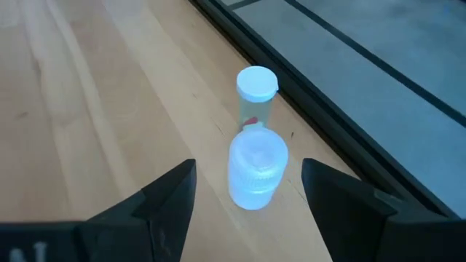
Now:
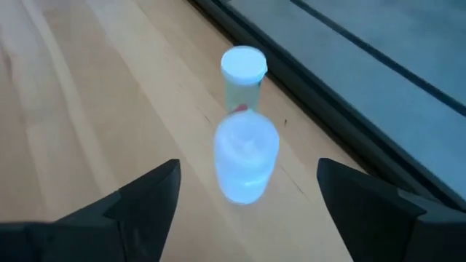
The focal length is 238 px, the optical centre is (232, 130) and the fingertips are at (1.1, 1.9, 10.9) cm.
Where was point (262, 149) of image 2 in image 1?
[271, 162]
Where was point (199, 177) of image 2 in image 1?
[211, 184]
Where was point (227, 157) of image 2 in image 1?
[240, 167]
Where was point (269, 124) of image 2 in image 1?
[279, 140]
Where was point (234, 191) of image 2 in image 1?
[243, 199]
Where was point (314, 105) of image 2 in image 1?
[320, 119]
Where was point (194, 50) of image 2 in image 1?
[207, 62]
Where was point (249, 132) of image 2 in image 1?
[261, 146]
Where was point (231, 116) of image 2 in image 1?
[245, 132]
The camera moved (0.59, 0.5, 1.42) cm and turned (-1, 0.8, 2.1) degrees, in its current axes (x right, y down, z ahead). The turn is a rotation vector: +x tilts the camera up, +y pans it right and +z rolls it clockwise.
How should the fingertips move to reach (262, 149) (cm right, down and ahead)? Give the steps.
Same point in image 1: (271, 162)
Lens distortion: small
With the camera's turn undone = (271, 162) rotated by (1, -0.8, -2.1) degrees = (269, 156)
Shift in x = 269 - 262 = 7 px, too small to triangulate
Estimated depth ≈ 10.9 cm
Right of the camera = (x - centre x) · depth / focal length = (262 - 232) · 10.9 / 238 = 1.4 cm
Down from the camera = (y - centre y) · depth / focal length = (149 - 130) · 10.9 / 238 = 0.9 cm
From the fingertips = (right, down, depth) - fingertips = (1.4, 0.9, 10.9) - (1.1, 1.9, 10.9) = (0.3, -1.0, 0.0) cm
Would the fingertips close on that exact spot? yes
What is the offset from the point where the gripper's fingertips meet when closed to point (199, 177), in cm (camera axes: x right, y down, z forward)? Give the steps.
Same point in image 1: (211, 184)
Lens distortion: small
With the camera's turn undone = (211, 184) rotated by (1, -0.8, -2.1) degrees = (210, 181)
Shift in x = 210 - 199 = 11 px
Pixels from centre = 210 - 232 = -22 px
Depth = (focal length · move right - pixels from centre · move ahead) / shift = (238 · 0.59 - (-22) · 1.42) / 11 = (140.42 - (-31.24)) / 11 = 171.66 / 11 = 15.6 cm
Right of the camera = (x - centre x) · depth / focal length = (199 - 232) · 15.6 / 238 = -2.2 cm
Down from the camera = (y - centre y) · depth / focal length = (177 - 130) · 15.6 / 238 = 3.1 cm
From the fingertips = (right, down, depth) - fingertips = (-2.2, 3.1, 15.6) - (1.1, 1.9, 10.9) = (-3.3, 1.2, 4.7) cm
Would the fingertips close on that exact spot? no
